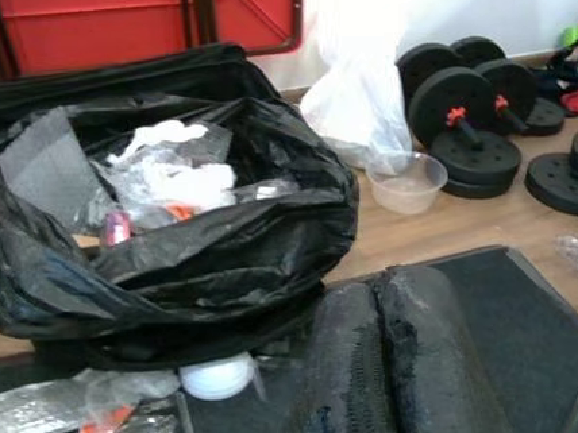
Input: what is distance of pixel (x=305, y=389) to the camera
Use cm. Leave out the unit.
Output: 7.5
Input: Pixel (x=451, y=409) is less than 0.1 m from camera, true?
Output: yes
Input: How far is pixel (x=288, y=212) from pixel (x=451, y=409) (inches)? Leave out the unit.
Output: 27.0
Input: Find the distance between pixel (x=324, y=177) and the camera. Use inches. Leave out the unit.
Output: 31.1
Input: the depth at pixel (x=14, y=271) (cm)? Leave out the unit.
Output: 62.4
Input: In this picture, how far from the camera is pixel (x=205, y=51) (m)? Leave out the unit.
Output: 0.943
